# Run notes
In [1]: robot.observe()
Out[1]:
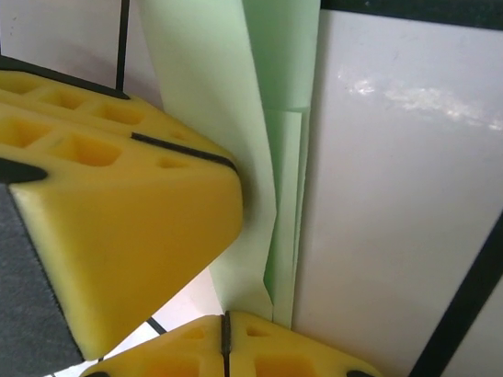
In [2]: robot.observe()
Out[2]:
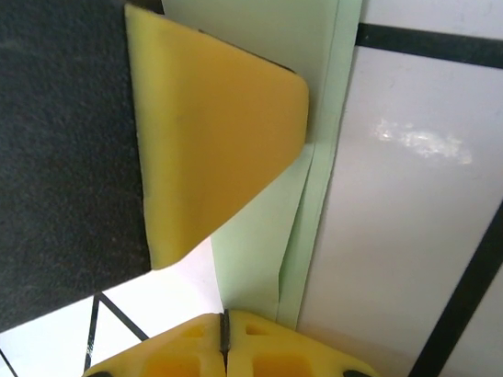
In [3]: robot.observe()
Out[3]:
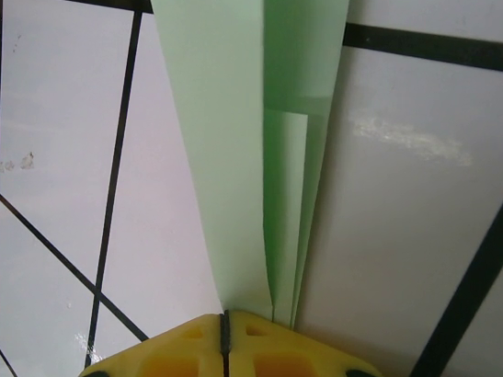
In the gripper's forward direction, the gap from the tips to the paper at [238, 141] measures 0.3 inches.
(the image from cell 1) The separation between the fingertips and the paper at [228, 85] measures 2.4 inches.
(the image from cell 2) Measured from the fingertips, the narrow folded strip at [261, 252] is 1.0 inches away.
